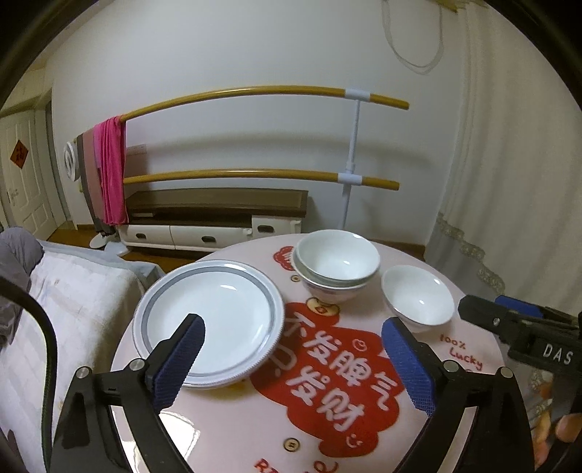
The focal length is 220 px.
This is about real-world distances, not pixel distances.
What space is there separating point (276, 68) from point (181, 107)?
734mm

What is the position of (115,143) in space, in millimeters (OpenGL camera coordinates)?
(-1234, 773, -1061)

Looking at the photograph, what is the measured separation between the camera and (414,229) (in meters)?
1.633

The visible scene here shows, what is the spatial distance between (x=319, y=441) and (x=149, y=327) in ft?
0.852

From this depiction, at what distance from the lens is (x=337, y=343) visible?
0.951ft

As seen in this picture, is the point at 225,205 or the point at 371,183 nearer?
the point at 371,183

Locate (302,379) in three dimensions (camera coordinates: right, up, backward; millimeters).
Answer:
(12, -152, -246)

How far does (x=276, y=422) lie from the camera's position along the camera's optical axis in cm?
19.9

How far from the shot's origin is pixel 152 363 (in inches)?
2.61

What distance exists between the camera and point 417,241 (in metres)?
1.691

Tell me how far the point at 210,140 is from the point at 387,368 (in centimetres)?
163.4

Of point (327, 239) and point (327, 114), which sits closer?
point (327, 239)

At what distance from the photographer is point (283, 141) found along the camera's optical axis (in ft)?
4.469

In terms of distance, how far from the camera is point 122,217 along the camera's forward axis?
52.59 inches

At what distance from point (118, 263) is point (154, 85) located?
1.392 meters

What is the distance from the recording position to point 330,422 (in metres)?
0.199

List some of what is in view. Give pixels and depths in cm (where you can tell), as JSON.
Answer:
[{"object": "low cabinet", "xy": [214, 218], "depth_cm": 141.1}, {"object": "round pink table", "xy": [255, 429], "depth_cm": 19.0}, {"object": "grey quilt", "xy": [54, 291]}, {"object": "pink cloth", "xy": [110, 171], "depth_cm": 113.8}, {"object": "single white bowl", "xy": [418, 296], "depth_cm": 32.1}]

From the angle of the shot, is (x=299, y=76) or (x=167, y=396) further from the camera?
(x=299, y=76)
